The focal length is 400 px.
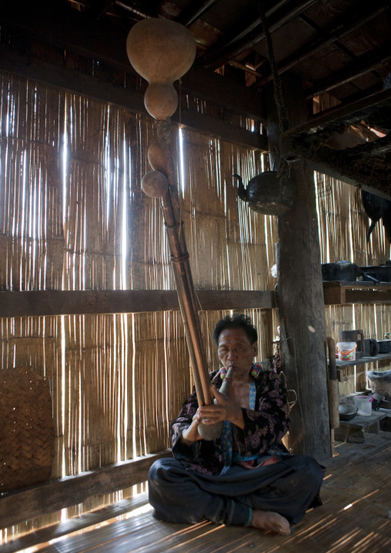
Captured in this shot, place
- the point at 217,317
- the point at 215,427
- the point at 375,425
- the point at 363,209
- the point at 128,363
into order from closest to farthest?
1. the point at 215,427
2. the point at 128,363
3. the point at 217,317
4. the point at 375,425
5. the point at 363,209

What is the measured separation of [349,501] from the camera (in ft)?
8.48

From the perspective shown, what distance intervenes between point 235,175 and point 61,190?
55.2 inches

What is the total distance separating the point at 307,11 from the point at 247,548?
342 cm

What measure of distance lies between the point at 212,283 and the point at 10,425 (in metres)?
1.84

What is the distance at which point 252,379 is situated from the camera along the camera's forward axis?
107 inches

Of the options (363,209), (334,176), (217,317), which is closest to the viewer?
(334,176)

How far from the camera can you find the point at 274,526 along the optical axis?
2195 mm

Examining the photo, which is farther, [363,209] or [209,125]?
[363,209]

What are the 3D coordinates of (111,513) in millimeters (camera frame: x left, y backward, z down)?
(540, -2590, 1530)

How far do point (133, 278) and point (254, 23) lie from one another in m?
1.99

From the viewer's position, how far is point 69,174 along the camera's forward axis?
8.96 feet

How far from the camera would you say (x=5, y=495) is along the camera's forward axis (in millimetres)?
2260

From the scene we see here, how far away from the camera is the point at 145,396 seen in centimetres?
297

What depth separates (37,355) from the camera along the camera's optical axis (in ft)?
8.23

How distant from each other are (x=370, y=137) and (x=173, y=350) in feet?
13.9

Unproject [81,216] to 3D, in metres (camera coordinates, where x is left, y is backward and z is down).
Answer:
(0.79, -2.76, -0.41)

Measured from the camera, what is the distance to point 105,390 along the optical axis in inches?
109

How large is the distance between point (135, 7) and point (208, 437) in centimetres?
274

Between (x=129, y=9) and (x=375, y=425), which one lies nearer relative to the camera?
(x=129, y=9)

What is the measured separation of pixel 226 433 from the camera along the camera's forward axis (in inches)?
98.3

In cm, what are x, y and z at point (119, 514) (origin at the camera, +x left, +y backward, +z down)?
(49, -259, 154)

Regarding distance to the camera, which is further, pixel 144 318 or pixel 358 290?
pixel 358 290
